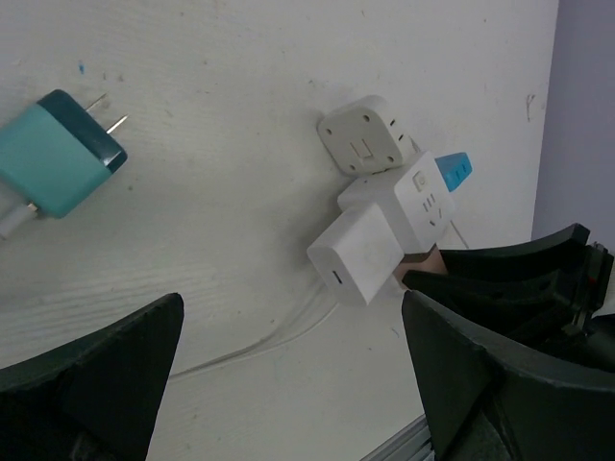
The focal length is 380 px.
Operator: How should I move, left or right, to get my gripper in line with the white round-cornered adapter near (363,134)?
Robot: right
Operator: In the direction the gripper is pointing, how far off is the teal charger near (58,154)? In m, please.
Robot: 0.054
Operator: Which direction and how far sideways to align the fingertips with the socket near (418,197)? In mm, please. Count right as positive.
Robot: +85
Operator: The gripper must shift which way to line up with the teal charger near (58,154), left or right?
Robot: left
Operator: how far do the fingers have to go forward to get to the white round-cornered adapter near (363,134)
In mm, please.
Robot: 155
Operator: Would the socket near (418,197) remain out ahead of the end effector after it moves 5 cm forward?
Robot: Yes.
